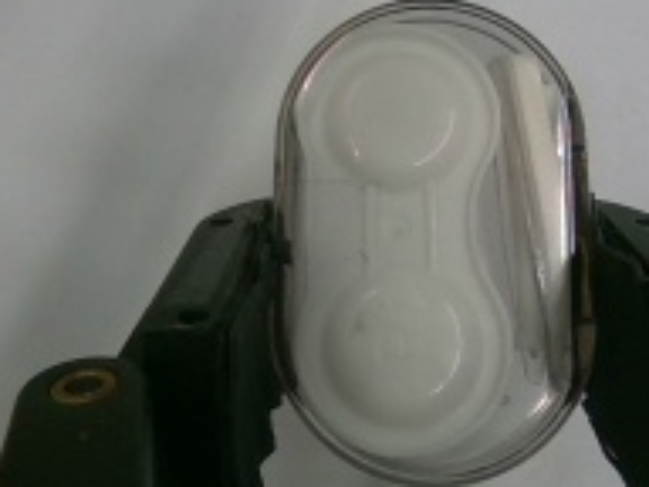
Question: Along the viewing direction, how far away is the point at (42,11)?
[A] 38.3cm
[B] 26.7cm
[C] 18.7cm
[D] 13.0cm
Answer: [C] 18.7cm

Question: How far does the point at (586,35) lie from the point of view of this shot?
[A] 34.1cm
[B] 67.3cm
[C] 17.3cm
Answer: [C] 17.3cm

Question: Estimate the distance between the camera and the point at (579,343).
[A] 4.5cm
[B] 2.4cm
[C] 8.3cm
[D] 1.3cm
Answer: [C] 8.3cm

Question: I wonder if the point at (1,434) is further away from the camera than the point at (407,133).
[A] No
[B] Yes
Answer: [B] Yes

